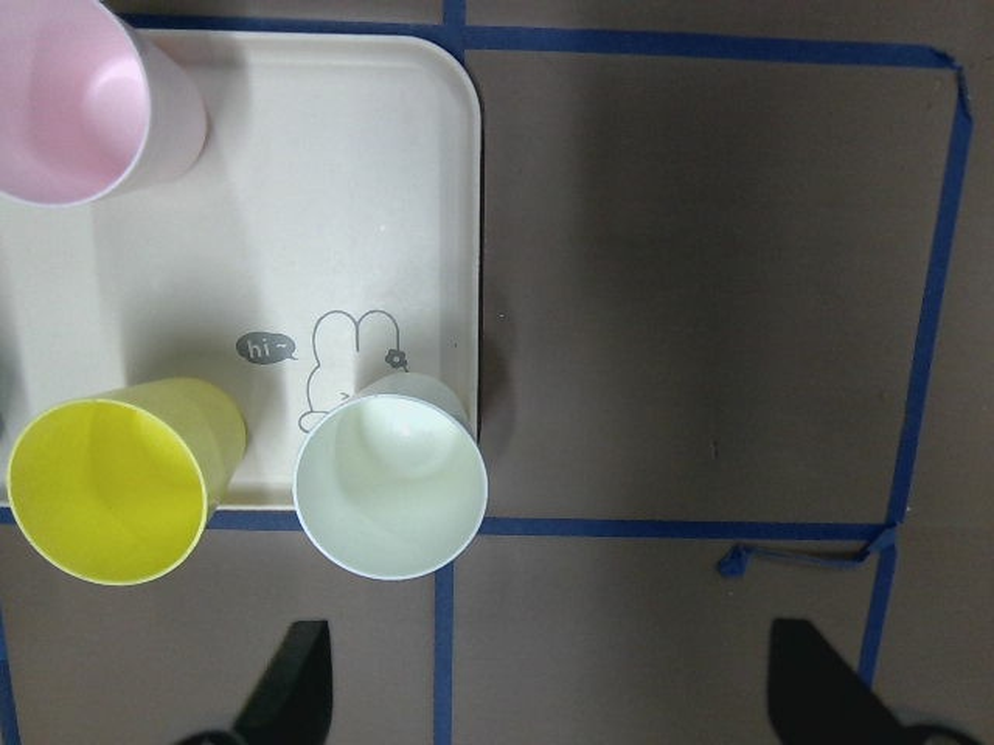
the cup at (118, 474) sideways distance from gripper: left: 0.19 m
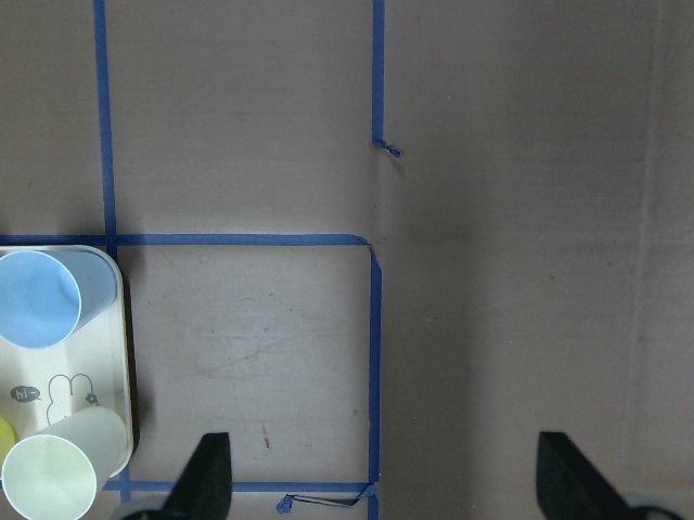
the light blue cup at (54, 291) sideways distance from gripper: left: 0.28 m
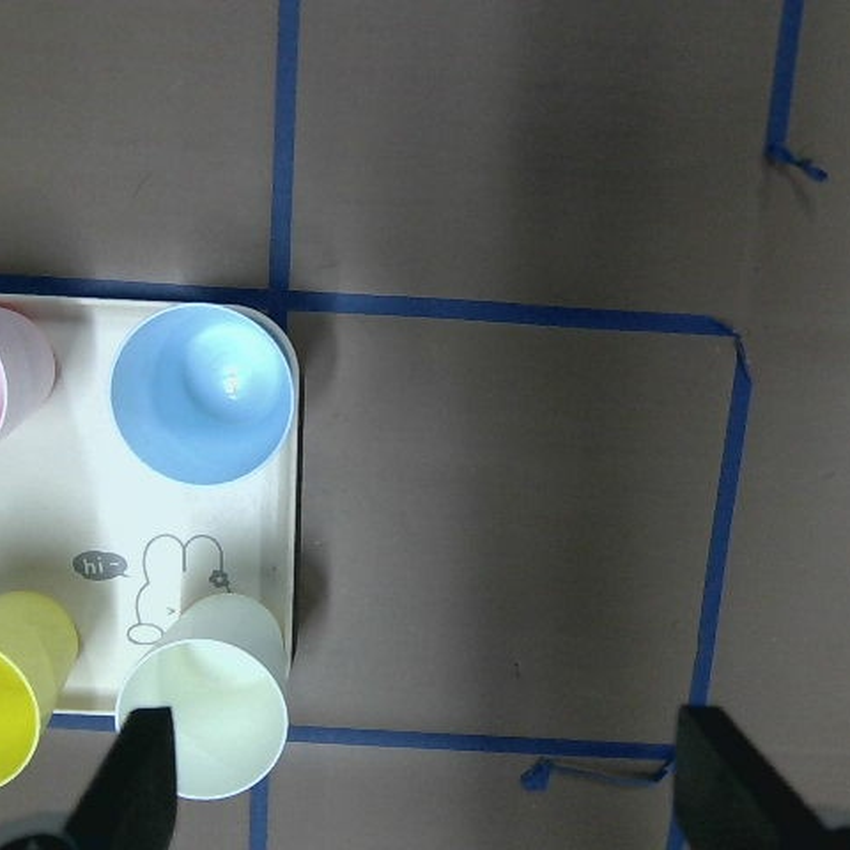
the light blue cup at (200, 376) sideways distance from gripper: left: 0.10 m
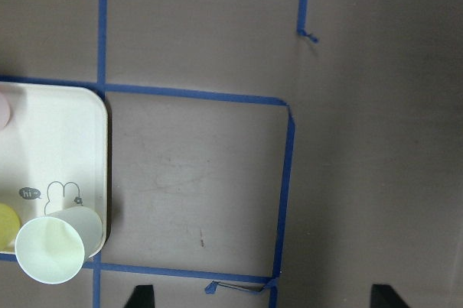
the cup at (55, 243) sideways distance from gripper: left: 0.25 m
